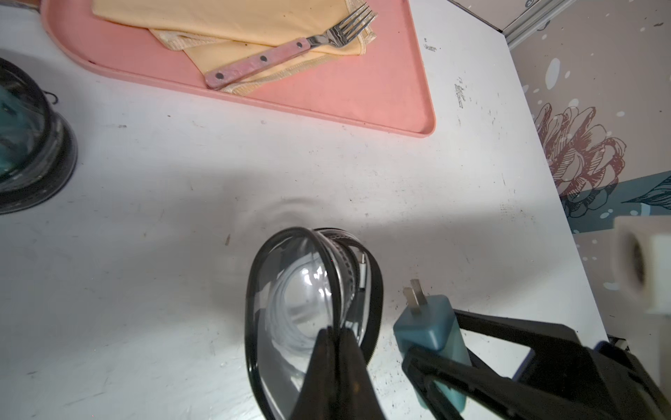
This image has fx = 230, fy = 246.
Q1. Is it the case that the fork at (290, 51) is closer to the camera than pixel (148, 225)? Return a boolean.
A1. false

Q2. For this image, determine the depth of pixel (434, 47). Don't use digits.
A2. four hundred thirteen millimetres

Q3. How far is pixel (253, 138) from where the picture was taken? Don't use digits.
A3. two hundred twelve millimetres

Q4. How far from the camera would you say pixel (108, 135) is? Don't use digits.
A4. one hundred sixty-two millimetres

